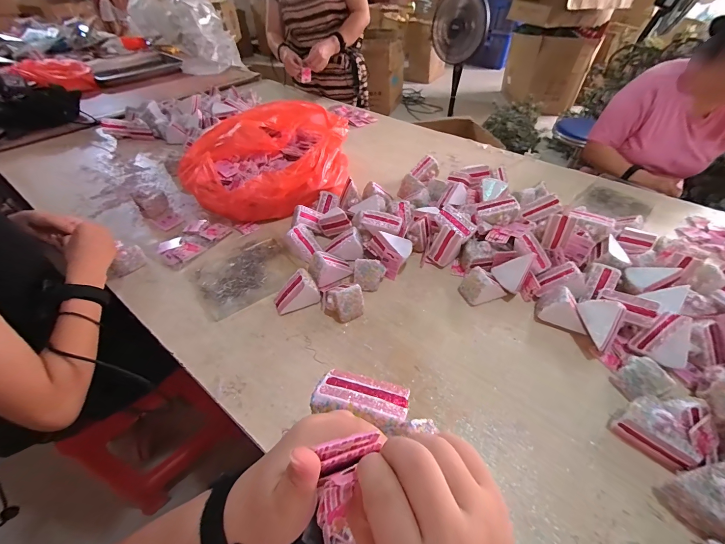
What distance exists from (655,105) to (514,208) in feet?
2.754

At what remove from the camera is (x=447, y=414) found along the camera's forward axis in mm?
494

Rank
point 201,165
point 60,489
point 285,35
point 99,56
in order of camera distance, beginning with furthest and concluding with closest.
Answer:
point 99,56, point 285,35, point 60,489, point 201,165

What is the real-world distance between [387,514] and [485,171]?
95.5 cm

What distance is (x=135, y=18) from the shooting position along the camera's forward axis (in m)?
1.976

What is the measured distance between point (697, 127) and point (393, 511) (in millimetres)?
1602

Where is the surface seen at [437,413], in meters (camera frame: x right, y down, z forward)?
(0.118, 0.222, 0.493)

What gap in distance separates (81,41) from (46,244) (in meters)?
2.068

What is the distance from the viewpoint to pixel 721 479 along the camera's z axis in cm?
38.8

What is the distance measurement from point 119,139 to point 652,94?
5.943 feet

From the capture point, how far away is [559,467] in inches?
17.66

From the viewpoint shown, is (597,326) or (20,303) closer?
(20,303)

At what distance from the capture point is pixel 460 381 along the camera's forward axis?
0.534 metres

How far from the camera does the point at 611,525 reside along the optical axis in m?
0.401

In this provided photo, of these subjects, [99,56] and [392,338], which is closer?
[392,338]

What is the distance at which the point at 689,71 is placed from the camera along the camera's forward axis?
1077mm

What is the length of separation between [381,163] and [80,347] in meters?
0.974

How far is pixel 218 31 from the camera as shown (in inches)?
81.58

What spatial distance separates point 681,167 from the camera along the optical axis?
1.156 metres

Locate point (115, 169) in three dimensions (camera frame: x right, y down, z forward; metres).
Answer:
(-0.764, -0.318, 0.971)

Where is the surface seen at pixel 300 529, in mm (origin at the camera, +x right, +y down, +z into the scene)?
(-40, 166, 203)

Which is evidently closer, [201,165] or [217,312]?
[217,312]

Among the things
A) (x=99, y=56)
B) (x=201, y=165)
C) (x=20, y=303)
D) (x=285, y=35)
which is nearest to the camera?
(x=20, y=303)
